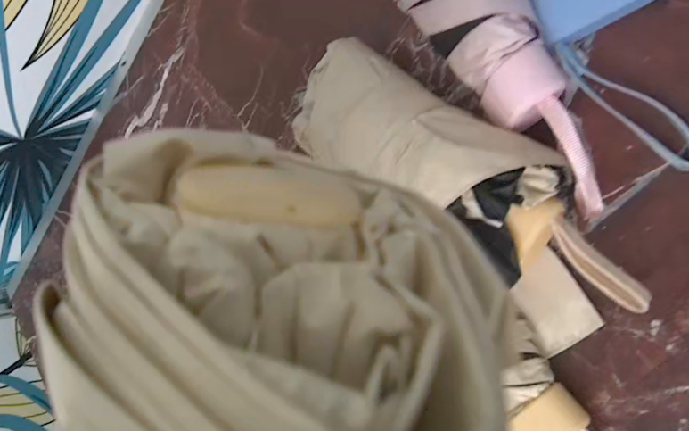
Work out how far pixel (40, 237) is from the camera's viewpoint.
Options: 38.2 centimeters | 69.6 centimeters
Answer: 69.6 centimeters
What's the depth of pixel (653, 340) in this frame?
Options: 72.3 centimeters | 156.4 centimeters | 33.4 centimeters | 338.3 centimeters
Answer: 33.4 centimeters
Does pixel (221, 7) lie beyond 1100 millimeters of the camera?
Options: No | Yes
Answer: No
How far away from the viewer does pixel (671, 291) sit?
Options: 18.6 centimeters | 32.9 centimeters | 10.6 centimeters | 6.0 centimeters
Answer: 32.9 centimeters
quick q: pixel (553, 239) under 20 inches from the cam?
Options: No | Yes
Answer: Yes
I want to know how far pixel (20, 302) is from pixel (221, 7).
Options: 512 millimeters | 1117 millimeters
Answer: 512 millimeters
